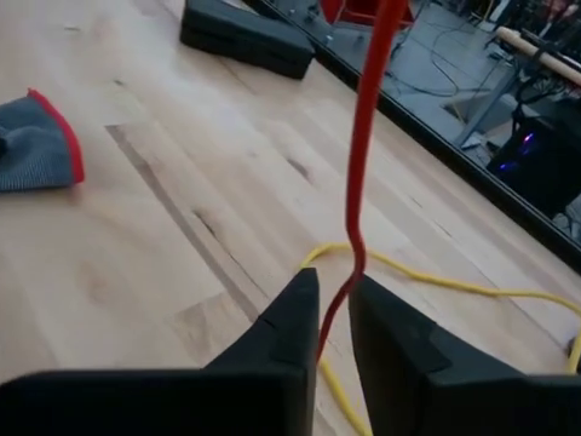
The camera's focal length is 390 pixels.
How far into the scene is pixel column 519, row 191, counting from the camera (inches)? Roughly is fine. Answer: 92 in
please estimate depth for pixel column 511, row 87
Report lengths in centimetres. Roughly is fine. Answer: 245 cm
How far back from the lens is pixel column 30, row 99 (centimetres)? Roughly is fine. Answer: 25 cm
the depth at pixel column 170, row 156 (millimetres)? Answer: 299 mm
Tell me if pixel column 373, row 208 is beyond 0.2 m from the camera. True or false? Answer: true
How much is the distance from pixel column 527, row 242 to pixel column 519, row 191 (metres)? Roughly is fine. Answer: 2.23 m
